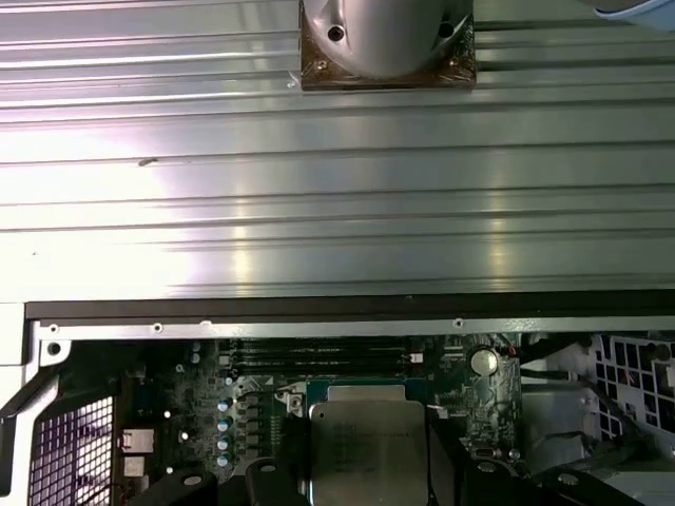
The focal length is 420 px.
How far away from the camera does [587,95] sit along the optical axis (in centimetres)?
37.8

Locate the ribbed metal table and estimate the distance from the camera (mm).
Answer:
[316, 158], 381 mm

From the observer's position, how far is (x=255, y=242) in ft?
1.233

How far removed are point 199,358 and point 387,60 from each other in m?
0.296

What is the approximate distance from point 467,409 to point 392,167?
0.214 metres

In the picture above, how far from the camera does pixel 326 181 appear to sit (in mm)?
377

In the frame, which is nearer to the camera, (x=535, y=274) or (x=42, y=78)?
(x=535, y=274)

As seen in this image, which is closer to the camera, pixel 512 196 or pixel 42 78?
pixel 512 196

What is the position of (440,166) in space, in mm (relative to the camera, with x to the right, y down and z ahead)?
(93, -84, 376)

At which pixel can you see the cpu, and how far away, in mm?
(367, 447), 144 mm

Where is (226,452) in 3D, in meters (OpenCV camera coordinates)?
(-0.088, 0.153, 0.327)

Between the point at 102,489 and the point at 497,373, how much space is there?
0.300m

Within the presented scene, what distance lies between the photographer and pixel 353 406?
5.80 inches

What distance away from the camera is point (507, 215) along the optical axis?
0.372m

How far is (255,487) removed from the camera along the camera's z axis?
9.7 cm

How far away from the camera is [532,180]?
37.3 cm

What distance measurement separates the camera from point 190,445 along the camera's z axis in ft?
1.082

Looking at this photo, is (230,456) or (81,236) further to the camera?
(81,236)

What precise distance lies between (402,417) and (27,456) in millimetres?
194
